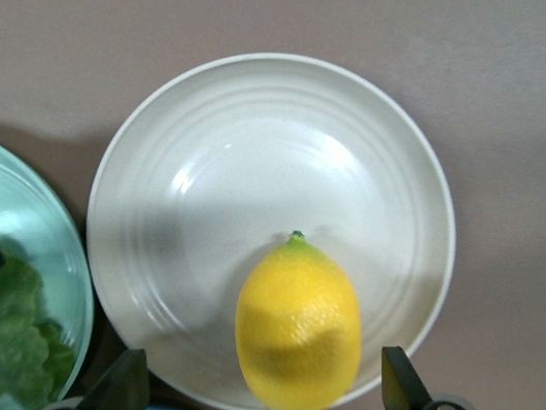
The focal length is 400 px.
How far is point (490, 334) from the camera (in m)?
0.238
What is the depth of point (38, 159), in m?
0.238
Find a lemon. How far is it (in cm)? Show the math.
Location: (298, 328)
Edge pixels: (248, 277), (349, 388)
Apparent size = √((349 − 248)² + (388 − 277)²) = 150 px
Actual size ≈ 7.0 cm
Distance = focal length × actual size ÷ apparent size = 400 × 7.0 ÷ 150 = 18.7 cm
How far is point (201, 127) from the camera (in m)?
0.220
